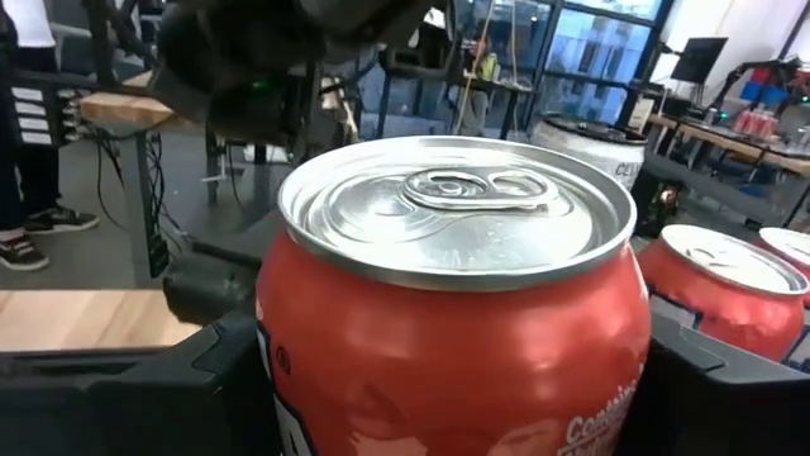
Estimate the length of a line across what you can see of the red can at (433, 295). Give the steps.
Physical size ≈ 7.0 cm
Endpoints: (256, 295), (648, 295)
Size in pixels = 648 - 256 = 392 px
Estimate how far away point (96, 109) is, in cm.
114.4
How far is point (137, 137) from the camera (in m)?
1.223
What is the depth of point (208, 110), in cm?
26.3
